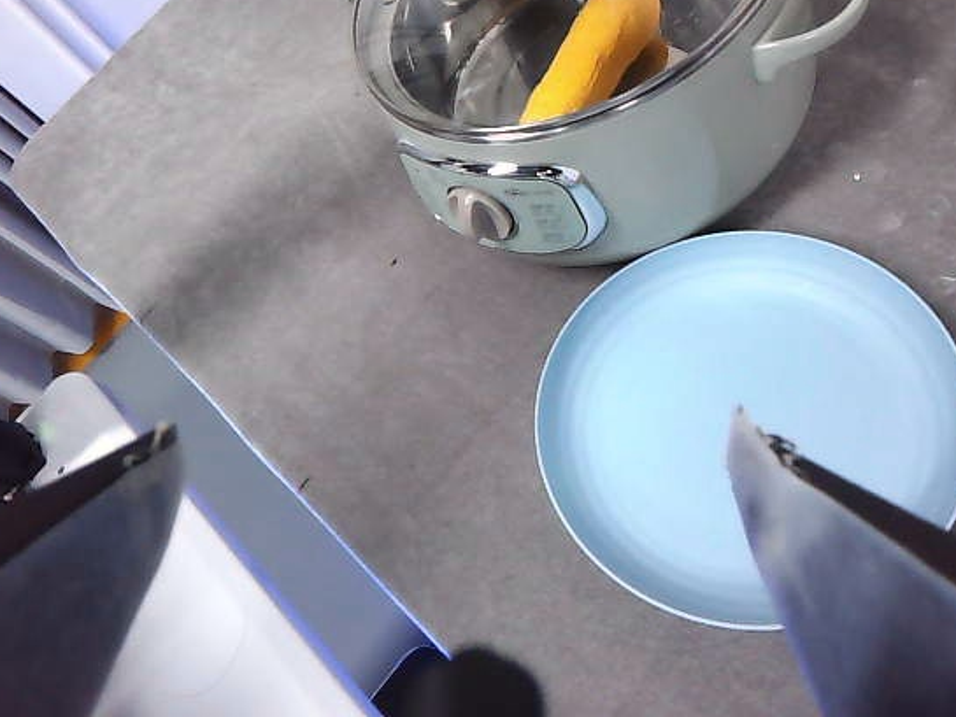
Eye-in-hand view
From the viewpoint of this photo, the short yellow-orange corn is 0.454 meters away.
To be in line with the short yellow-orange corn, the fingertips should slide 0.076 meters right.
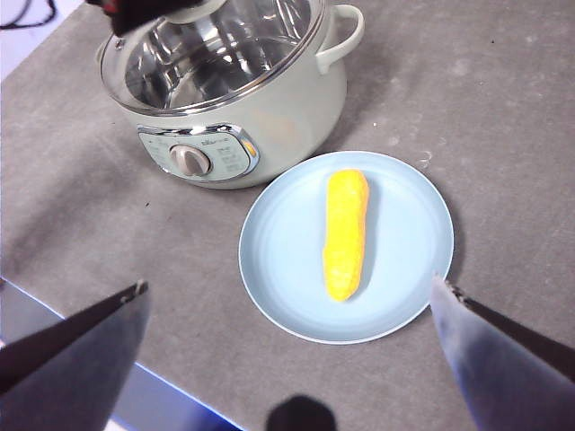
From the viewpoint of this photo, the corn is 0.367 meters away.
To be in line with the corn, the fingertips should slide 0.048 meters right.
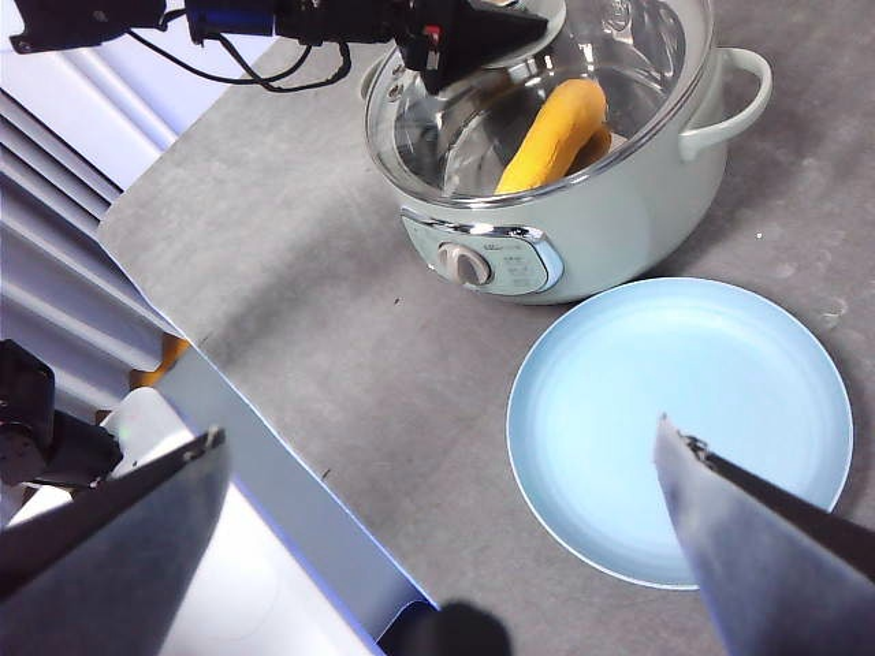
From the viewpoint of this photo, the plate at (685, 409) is 0.399 meters away.
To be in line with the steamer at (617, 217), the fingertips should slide 0.106 meters right.
